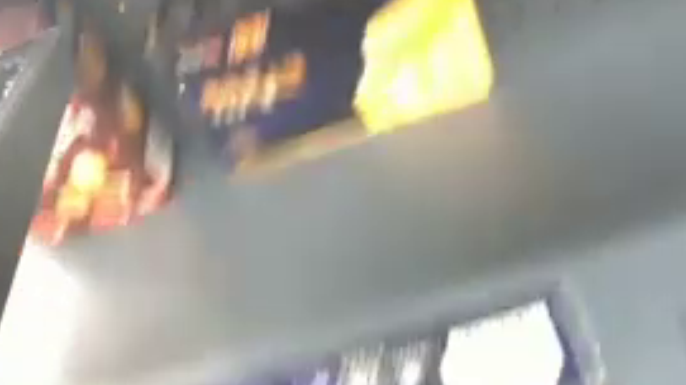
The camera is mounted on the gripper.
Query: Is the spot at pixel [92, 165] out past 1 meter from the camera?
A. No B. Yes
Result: A. No
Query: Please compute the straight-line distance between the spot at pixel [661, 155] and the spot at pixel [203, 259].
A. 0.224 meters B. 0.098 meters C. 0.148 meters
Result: A. 0.224 meters
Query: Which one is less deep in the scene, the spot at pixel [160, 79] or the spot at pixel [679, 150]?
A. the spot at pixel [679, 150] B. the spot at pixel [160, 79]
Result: A. the spot at pixel [679, 150]
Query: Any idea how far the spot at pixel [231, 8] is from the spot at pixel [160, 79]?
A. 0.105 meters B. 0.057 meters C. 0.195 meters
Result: B. 0.057 meters
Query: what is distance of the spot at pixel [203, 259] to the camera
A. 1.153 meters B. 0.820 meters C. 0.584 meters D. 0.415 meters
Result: D. 0.415 meters
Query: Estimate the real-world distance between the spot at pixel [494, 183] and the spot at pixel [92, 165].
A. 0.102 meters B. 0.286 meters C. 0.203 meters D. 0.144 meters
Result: C. 0.203 meters
